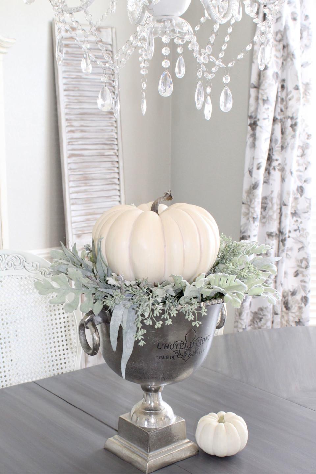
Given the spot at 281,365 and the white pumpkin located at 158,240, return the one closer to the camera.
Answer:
The white pumpkin located at 158,240.
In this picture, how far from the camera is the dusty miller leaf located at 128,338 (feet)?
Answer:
About 4.8 feet.
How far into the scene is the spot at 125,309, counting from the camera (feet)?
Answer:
About 4.9 feet.
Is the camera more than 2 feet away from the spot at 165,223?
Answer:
Yes.
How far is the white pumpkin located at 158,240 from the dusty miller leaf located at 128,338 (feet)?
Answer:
About 0.7 feet.
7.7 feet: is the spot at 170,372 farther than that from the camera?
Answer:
No.
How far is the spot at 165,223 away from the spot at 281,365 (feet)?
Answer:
About 2.4 feet.
